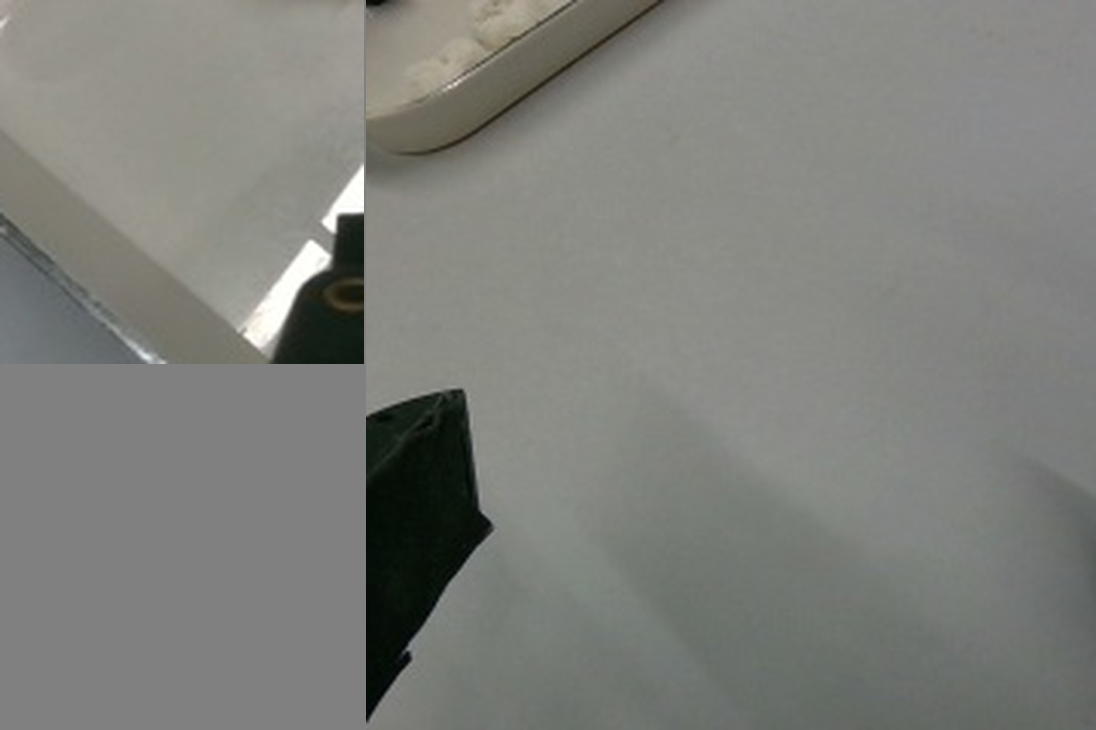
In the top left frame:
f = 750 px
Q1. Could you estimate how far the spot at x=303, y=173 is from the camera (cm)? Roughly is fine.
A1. That's 12 centimeters.

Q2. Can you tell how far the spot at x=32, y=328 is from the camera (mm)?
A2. I'd estimate 122 millimeters.

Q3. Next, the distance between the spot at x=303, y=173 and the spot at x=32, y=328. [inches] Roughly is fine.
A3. 2 inches

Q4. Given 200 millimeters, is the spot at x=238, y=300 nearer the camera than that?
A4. yes

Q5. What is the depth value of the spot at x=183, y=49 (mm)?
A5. It's about 126 millimeters away.

